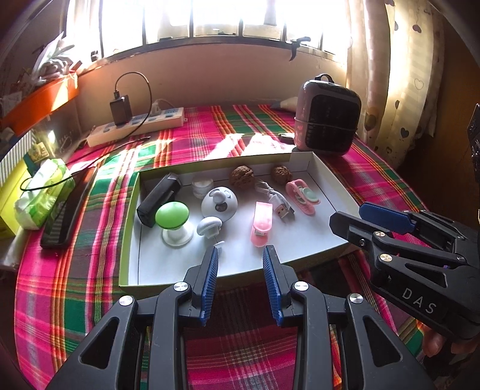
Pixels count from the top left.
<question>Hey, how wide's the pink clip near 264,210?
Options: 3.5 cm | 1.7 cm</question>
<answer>1.7 cm</answer>
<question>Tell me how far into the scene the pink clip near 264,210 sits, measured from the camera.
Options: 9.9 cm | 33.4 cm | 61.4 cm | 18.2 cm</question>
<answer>18.2 cm</answer>
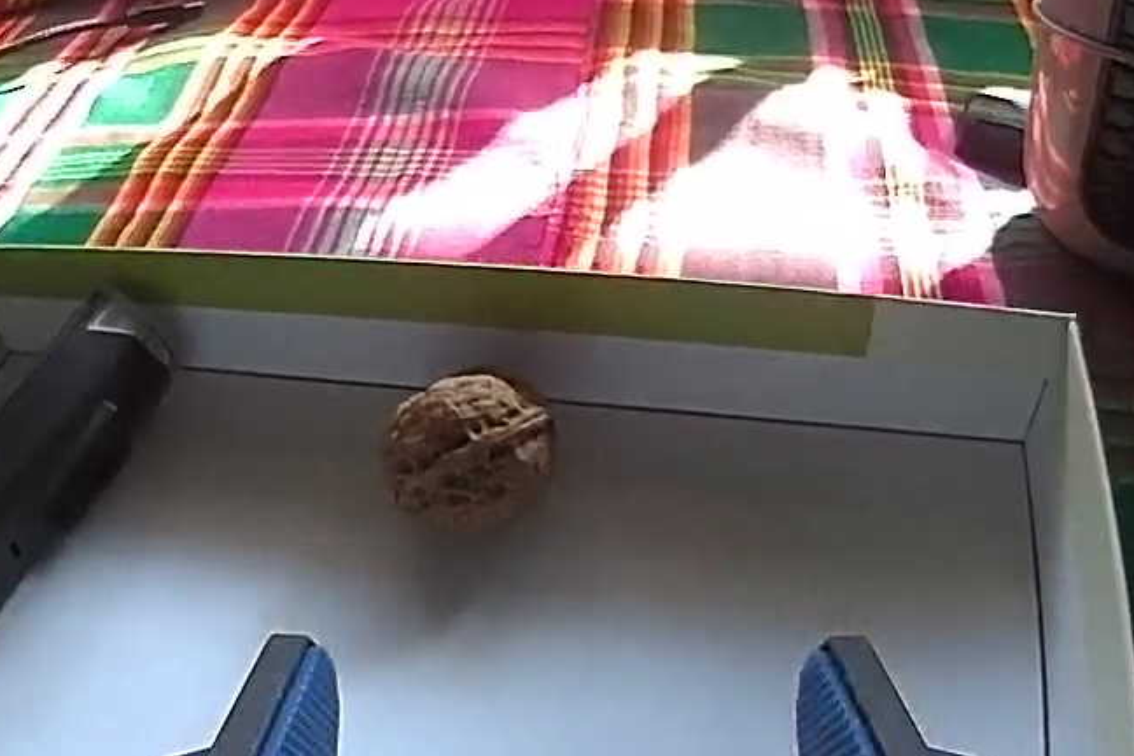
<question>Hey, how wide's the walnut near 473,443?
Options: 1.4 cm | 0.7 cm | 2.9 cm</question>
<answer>2.9 cm</answer>
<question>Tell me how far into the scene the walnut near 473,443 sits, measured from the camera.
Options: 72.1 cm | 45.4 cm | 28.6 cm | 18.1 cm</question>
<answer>18.1 cm</answer>
